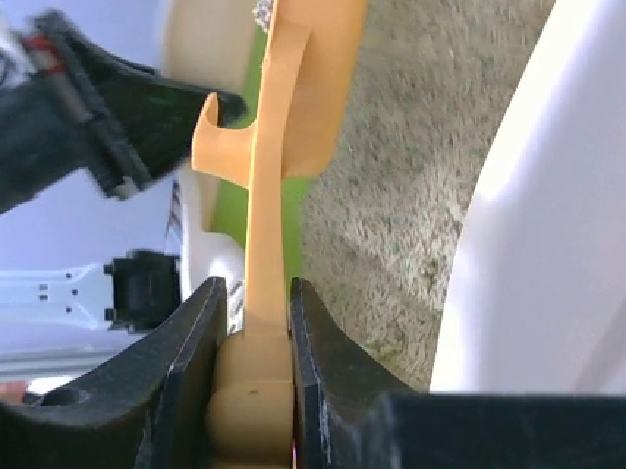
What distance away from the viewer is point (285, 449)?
102 mm

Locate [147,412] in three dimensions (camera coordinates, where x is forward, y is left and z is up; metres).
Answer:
(0.066, 0.019, -0.021)

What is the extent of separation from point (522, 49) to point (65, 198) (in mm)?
720

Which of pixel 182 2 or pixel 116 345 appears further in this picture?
pixel 116 345

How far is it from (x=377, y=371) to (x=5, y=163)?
270 mm

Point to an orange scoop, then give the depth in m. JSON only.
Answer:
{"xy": [320, 32], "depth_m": 0.185}

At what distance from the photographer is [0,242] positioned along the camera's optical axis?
81.3cm

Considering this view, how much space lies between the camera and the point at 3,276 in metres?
0.540

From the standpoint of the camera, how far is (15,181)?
29.7cm

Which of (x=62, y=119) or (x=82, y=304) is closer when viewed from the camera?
(x=62, y=119)

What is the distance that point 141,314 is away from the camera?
593 mm

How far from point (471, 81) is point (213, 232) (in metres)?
0.197

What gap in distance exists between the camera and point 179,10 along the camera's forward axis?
32.9 cm

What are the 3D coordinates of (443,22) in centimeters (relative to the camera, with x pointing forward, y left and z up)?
(35.7, -8.1, 13.1)

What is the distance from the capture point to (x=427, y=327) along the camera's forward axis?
14.48 inches

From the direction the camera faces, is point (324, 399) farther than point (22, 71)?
No

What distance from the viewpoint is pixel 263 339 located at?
0.119 m
